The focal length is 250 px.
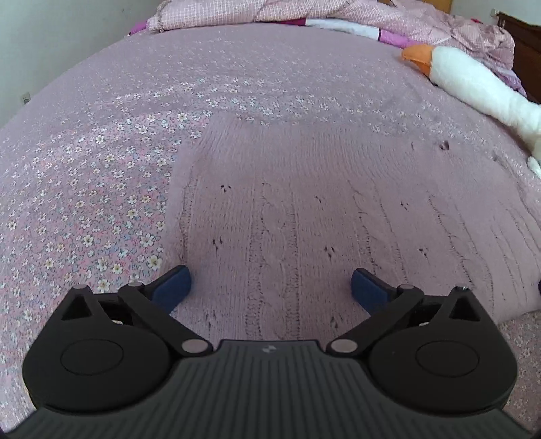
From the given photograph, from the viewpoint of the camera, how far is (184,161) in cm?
23.0

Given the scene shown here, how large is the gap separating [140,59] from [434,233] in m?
0.65

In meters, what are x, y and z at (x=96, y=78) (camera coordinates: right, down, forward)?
(-0.390, -0.300, 0.402)

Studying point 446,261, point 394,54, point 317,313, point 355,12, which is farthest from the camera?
point 355,12

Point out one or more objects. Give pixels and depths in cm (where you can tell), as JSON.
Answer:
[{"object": "flowered bedspread", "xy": [101, 188], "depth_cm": 21.3}, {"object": "orange beak", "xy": [417, 58], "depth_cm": 46.8}, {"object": "pale pink knitted sweater", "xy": [338, 209], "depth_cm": 20.5}, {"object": "bunched pink checked duvet", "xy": [304, 13], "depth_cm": 71.5}, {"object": "white wall", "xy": [50, 40]}]

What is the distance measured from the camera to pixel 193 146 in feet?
0.81

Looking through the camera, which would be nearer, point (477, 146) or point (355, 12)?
point (477, 146)

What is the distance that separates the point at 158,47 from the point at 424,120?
64.3 centimetres

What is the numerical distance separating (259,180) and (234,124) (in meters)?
0.10

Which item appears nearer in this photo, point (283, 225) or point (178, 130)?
point (283, 225)

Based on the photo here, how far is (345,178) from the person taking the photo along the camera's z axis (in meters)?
0.23

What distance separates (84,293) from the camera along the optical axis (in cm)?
7.6

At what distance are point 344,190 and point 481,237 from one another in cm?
16.4

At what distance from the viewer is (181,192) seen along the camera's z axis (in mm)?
204

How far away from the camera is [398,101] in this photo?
1.196 ft

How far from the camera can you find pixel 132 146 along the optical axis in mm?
251

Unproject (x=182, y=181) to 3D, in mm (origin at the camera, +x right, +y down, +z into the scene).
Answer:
(-79, -28, 213)

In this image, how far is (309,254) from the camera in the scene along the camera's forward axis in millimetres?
177
